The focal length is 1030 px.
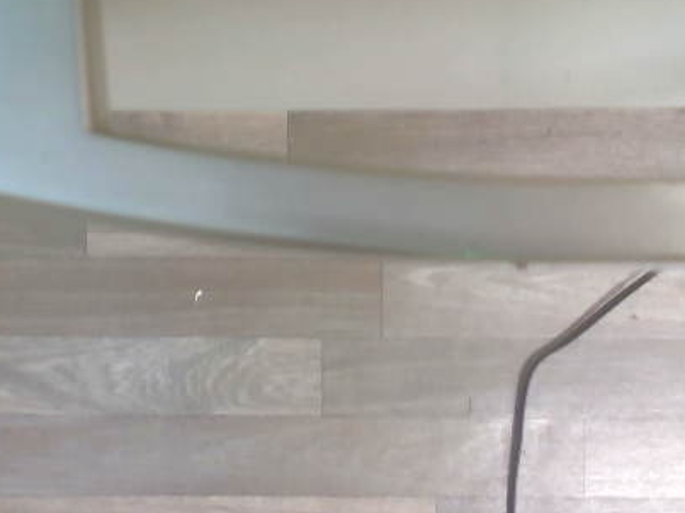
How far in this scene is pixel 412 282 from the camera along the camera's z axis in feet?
2.797

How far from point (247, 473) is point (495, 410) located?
0.210 metres

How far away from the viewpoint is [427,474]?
843mm

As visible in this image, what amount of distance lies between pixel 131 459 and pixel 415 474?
0.233 m

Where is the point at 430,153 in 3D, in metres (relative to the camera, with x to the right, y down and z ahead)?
(0.073, -0.085, 0.861)

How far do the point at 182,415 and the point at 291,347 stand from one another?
10.5 cm

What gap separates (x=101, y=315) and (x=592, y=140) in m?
0.429

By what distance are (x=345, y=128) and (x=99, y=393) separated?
0.298 meters

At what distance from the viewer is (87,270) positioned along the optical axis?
836 millimetres

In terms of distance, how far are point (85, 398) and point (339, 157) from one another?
0.288 meters

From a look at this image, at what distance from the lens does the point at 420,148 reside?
0.861m

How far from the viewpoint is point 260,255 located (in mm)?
846

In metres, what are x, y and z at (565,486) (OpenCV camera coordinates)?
(0.182, 0.189, 0.849)

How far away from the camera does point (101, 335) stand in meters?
0.833

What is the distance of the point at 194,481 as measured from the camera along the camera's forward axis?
2.724 feet

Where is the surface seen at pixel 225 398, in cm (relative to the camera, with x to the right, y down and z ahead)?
(-9.6, 11.7, 83.6)

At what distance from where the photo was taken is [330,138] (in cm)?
85.7

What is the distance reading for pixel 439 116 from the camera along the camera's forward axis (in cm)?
86.4
